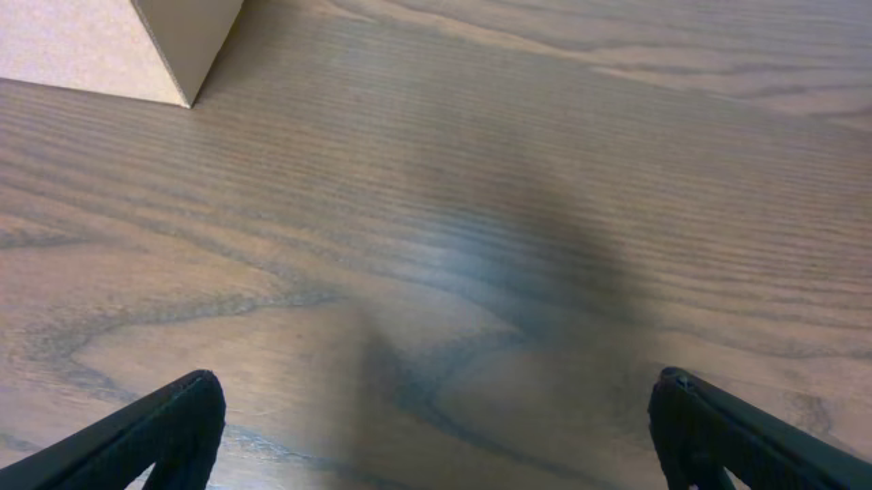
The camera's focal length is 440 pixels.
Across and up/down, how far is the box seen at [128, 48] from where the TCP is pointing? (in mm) The offset is 143 millimetres to the left and 69 millimetres up.
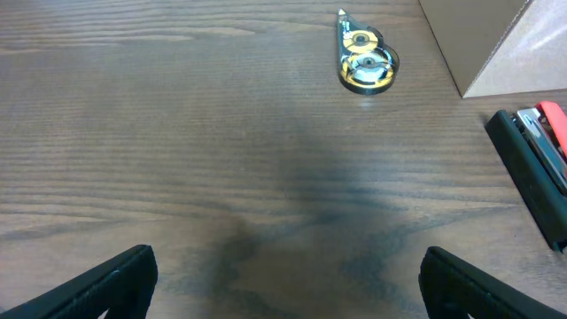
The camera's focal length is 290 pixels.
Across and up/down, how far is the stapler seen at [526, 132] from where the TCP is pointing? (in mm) The offset is 154 millimetres to the right and 8 millimetres up.
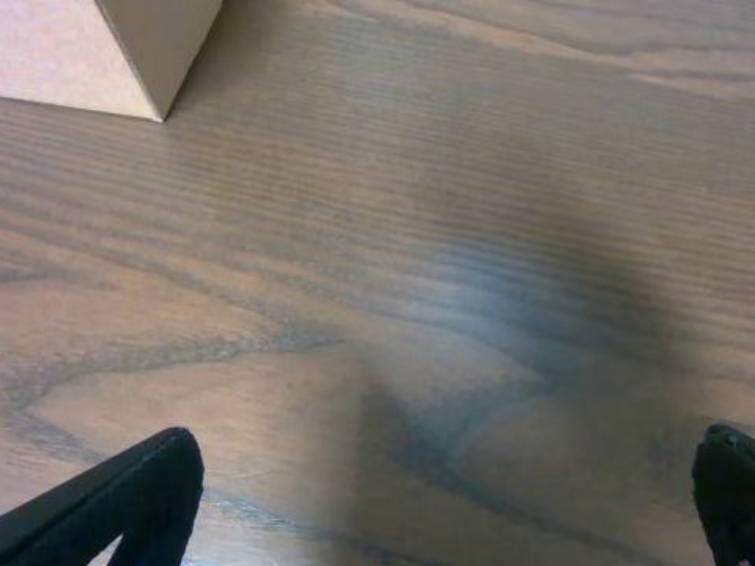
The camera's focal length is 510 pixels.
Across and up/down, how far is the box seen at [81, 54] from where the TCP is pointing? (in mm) The offset is 144 millimetres to the left and 70 millimetres up.
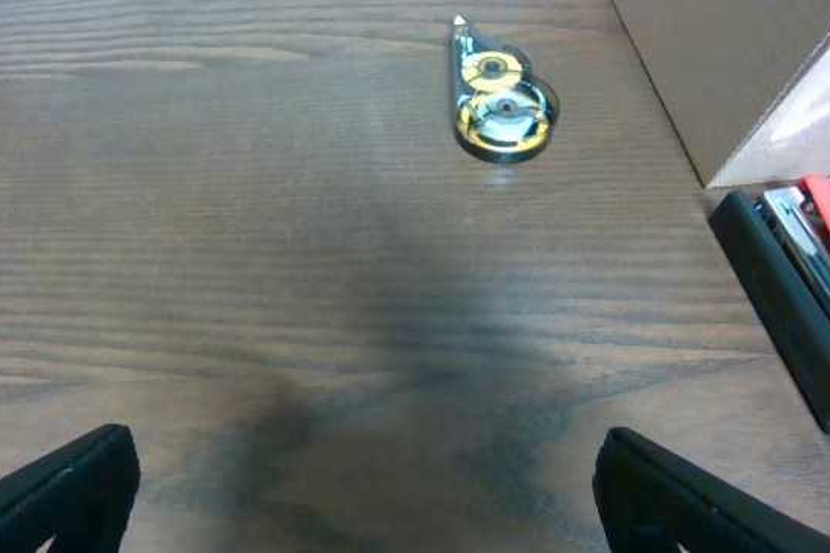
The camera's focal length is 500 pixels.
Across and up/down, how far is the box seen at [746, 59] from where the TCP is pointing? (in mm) The offset is 146 millimetres to the right and 64 millimetres up.
